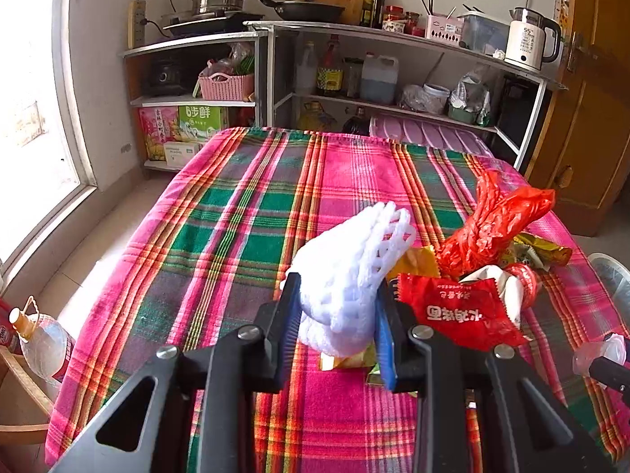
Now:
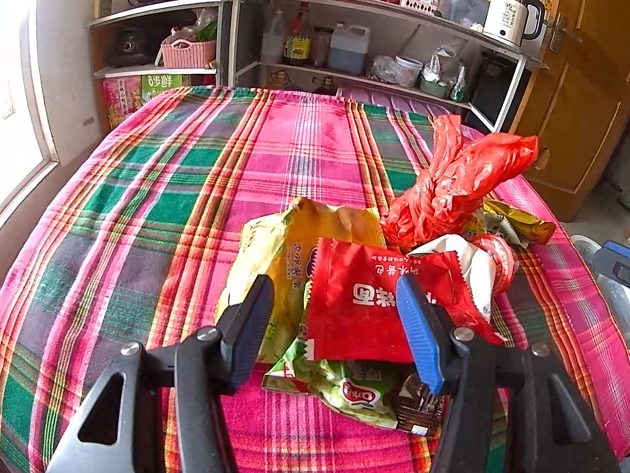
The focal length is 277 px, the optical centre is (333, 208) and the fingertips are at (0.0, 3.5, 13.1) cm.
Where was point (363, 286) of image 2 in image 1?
[433, 307]
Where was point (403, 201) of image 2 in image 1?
[454, 241]
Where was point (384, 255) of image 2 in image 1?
[446, 284]
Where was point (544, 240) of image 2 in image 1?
[564, 263]
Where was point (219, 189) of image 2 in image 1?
[301, 232]
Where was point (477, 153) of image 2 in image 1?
[510, 205]
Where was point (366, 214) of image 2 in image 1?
[425, 252]
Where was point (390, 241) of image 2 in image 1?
[444, 271]
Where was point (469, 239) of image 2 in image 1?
[503, 268]
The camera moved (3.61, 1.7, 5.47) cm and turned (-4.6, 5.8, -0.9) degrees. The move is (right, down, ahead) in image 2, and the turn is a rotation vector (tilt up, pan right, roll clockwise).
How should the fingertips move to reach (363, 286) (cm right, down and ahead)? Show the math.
Match in image 1: (433, 307)
Lens distortion: too large to triangulate
Estimated depth: about 13.2 cm
Right of the camera = (x - centre x) * depth / focal length = (363 - 333) * 13.2 / 277 = 1.4 cm
Down from the camera = (y - centre y) * depth / focal length = (286 - 208) * 13.2 / 277 = 3.7 cm
Offset = (right, down, depth) - fingertips = (1.4, 3.7, 13.2) - (0.0, 3.5, 13.1) = (1.4, 0.2, 0.1) cm
Would closing now pinch that exact spot? yes
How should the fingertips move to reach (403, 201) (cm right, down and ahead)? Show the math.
Match in image 1: (454, 241)
Lens distortion: too large to triangulate
Estimated depth: about 19.5 cm
Right of the camera = (x - centre x) * depth / focal length = (403 - 333) * 19.5 / 277 = 4.9 cm
Down from the camera = (y - centre y) * depth / focal length = (201 - 208) * 19.5 / 277 = -0.5 cm
Offset = (right, down, depth) - fingertips = (4.9, -0.5, 19.5) - (0.0, 3.5, 13.1) = (4.9, -4.0, 6.4) cm
Would closing now pinch that exact spot? no
